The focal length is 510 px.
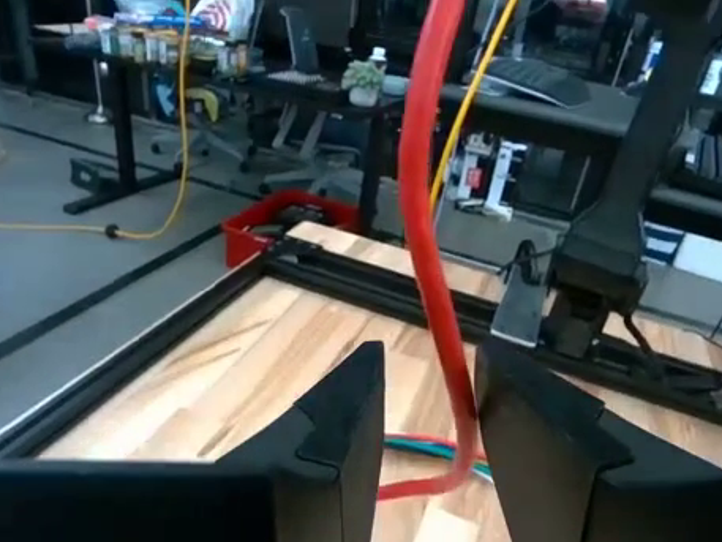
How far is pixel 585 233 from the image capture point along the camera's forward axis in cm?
48.3

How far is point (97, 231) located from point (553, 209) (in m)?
2.791

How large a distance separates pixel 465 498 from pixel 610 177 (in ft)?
1.032

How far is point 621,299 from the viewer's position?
482 millimetres

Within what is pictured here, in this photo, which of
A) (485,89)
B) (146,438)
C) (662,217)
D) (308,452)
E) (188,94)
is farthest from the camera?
(188,94)

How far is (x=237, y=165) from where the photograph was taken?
3465 millimetres

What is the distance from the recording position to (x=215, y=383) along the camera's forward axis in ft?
1.526

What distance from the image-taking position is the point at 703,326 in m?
2.442

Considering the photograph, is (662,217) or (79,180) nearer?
(662,217)

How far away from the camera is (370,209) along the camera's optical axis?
2.443 m

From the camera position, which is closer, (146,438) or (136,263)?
(146,438)

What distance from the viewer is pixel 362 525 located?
0.246ft

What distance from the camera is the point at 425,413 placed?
18.38 inches

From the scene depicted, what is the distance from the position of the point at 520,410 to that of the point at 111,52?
2.440 m

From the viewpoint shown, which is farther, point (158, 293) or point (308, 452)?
point (158, 293)

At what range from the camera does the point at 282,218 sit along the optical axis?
98.66 inches

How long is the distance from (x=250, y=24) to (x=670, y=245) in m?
2.854

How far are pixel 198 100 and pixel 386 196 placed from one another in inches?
53.75

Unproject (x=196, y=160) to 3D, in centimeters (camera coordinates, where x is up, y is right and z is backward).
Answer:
(74.8, -111.3, -348.8)

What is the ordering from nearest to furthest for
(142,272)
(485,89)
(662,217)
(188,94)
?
(662,217), (485,89), (142,272), (188,94)

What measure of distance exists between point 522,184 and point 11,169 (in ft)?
10.379

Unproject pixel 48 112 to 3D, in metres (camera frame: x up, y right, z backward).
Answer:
(1.237, -2.451, -4.033)

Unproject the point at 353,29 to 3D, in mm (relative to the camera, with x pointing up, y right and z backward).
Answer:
(1581, -51, -3352)
